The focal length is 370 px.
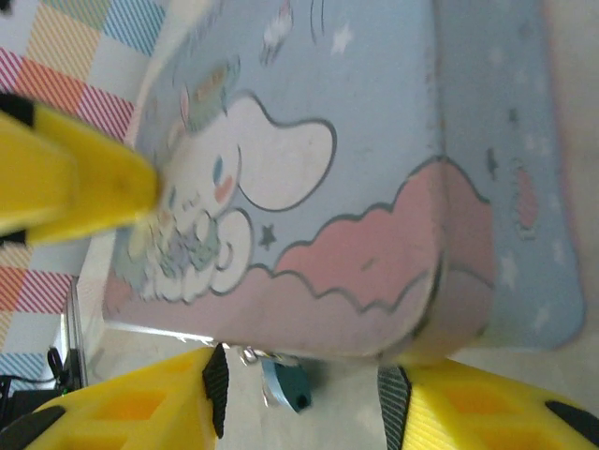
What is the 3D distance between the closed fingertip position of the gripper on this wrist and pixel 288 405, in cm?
6.2

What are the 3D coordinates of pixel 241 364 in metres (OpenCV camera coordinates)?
(-0.030, 0.077, 0.204)

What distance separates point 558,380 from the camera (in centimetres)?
9.3

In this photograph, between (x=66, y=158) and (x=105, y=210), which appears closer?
(x=66, y=158)

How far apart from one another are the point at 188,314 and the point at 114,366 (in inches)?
13.61

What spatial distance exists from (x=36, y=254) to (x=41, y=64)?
32.7cm

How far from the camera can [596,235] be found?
94 millimetres

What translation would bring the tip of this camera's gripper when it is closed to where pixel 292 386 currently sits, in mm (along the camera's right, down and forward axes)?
(-3, 29, 54)

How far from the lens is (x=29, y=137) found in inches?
3.62

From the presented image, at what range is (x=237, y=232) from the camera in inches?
3.29

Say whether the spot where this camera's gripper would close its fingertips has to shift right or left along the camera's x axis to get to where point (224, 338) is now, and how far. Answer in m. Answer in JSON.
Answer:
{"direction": "left", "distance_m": 0.018}

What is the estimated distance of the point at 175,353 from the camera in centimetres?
27.1

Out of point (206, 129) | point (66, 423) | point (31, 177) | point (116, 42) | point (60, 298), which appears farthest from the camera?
point (60, 298)

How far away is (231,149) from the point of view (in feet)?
0.317

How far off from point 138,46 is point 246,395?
0.658m

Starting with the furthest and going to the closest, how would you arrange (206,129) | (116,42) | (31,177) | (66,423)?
(116,42)
(206,129)
(31,177)
(66,423)

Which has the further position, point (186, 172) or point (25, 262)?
point (25, 262)

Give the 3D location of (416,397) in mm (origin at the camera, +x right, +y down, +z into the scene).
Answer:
(22, 31, 66)

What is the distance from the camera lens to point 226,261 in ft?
0.280

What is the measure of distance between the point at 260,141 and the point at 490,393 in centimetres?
6.9

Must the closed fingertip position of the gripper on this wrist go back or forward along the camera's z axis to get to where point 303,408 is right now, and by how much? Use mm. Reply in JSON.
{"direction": "forward", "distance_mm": 55}

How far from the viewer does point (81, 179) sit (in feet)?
0.461

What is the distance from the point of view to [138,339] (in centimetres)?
33.9

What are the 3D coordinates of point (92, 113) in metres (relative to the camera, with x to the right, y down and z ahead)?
(-0.356, -0.197, 0.640)

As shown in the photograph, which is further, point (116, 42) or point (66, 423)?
point (116, 42)

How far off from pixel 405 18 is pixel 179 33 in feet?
1.684

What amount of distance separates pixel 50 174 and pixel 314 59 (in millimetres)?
73
